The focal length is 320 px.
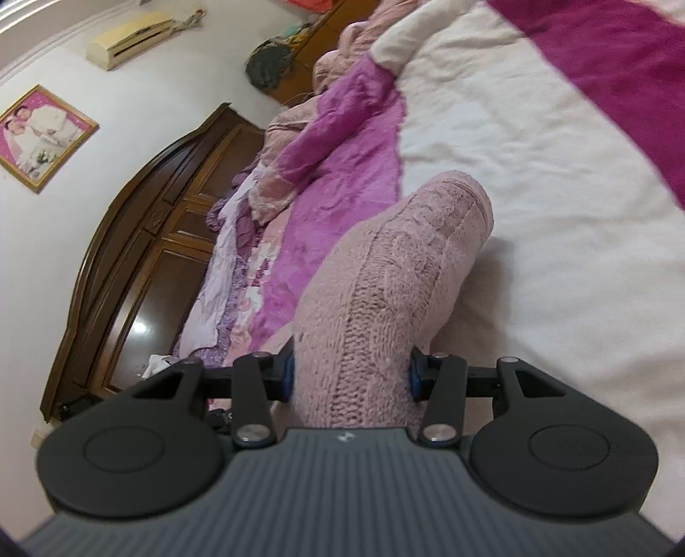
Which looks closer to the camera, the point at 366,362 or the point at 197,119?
the point at 366,362

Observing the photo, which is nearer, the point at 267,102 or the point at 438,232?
the point at 438,232

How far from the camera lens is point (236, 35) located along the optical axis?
7.042 ft

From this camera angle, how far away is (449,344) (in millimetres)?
244

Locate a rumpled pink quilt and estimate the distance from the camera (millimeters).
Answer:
(299, 142), 741 millimeters

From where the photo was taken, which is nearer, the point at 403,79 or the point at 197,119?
the point at 403,79

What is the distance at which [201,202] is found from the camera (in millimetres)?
1447

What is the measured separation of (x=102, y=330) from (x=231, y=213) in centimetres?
71.0

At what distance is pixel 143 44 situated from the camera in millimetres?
1568

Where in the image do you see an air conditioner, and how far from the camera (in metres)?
[128, 38], 1.371 metres

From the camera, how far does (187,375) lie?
2.94 inches

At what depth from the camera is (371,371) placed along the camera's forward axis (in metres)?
0.101

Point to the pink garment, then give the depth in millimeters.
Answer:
[402,274], 136 millimeters

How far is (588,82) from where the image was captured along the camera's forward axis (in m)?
0.224

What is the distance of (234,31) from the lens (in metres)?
2.114

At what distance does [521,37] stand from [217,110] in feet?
6.616

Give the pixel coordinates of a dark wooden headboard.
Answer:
(141,256)

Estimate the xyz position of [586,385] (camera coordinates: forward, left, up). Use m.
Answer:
(0.144, -0.147, -0.075)

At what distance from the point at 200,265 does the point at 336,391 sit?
4.340ft

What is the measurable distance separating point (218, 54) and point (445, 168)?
276.5 cm

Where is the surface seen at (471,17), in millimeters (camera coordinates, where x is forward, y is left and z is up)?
(422, -227, 455)
